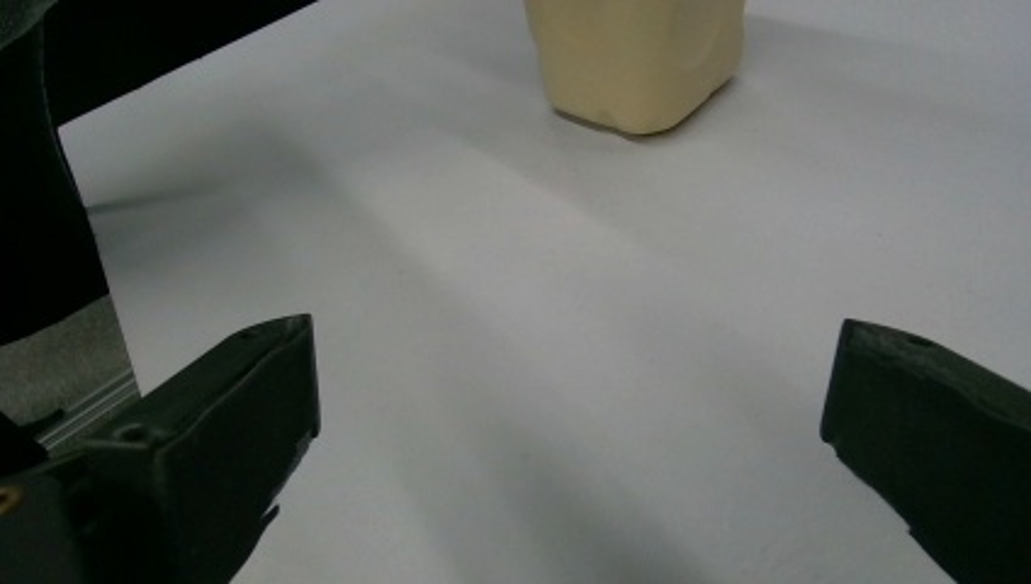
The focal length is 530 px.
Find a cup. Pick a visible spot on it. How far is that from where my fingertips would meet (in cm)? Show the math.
Where the fingertips would meet: pixel (556, 322), depth ≈ 11.2 cm
Cup: pixel (635, 59), depth ≈ 22.2 cm
Ahead = object depth − fingertip depth = 22.2 − 11.2 = 11.0 cm
Right of the fingertips ≈ 4.2 cm
Down from the fingertips ≈ -10.4 cm
Distance = √(ahead² + right² + down²) = √(11.0² + 4.2² + (-10.4)²) = 15.7 cm
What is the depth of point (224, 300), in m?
0.26
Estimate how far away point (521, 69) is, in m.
0.33
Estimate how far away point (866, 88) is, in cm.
23.9
